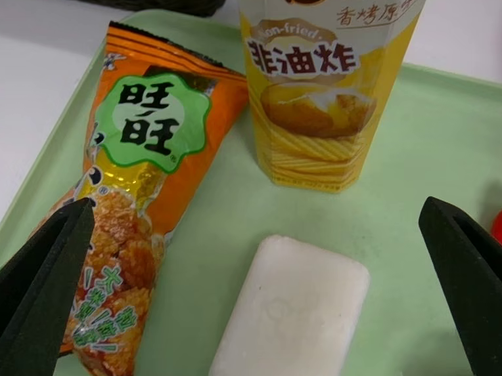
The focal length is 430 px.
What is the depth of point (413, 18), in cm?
13.4
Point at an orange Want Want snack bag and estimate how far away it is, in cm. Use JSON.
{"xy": [169, 103], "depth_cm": 24.4}
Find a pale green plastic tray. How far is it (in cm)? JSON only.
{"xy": [476, 137], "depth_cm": 26.2}
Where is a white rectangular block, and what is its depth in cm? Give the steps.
Location: (283, 347)
Edge pixels: (234, 307), (347, 350)
Size in the image = sqrt((347 - 234)^2 + (350 - 307)^2) = 121 px
Physical size ≈ 5.9 cm
Depth = focal length * physical size / size in the image = 430 * 5.9 / 121 = 21.0 cm
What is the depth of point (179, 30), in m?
0.312
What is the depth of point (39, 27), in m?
0.337
